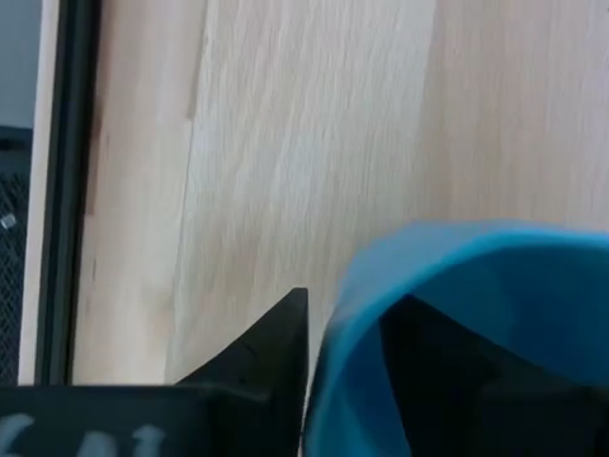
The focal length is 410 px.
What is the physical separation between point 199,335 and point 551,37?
187 mm

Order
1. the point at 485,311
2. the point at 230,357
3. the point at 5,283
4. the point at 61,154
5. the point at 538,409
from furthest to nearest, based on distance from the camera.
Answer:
the point at 5,283 → the point at 61,154 → the point at 485,311 → the point at 230,357 → the point at 538,409

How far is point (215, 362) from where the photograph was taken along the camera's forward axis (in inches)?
2.60

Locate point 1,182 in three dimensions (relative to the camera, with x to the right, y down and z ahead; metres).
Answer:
(-0.442, -0.068, 0.595)

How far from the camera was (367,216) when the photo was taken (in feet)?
0.556

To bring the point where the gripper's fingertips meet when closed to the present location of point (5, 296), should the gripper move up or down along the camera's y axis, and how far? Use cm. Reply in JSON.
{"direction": "down", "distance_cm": 8.3}

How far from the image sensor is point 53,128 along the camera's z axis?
30.2cm

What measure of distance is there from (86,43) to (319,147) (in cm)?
23.8

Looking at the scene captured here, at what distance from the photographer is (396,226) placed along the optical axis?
169mm

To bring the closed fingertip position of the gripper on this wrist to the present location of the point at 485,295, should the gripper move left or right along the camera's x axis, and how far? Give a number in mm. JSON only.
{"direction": "right", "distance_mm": 56}

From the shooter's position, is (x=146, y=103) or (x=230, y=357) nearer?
(x=230, y=357)

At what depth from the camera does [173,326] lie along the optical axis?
0.586 feet

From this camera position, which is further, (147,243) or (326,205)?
(147,243)

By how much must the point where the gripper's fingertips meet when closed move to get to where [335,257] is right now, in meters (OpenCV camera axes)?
(0.003, -0.008, 0.062)

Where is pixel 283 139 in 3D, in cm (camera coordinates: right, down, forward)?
(-0.9, -3.6, 16.8)

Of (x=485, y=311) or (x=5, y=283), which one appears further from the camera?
(x=5, y=283)

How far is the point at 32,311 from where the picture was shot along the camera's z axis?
0.322 metres

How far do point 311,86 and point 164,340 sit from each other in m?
0.248

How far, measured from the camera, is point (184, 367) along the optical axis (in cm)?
17.9

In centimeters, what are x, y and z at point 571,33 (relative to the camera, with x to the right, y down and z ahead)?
(10.4, -7.6, 15.9)

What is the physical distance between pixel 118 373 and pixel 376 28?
1.041 ft

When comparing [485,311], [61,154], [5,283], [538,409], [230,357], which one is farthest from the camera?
[5,283]

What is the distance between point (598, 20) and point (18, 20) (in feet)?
4.621

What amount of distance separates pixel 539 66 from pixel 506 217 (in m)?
0.060

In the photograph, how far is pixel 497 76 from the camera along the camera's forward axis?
16.2 centimetres

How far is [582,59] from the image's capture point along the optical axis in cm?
16.0

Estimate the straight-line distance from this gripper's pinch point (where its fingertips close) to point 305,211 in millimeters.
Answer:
67
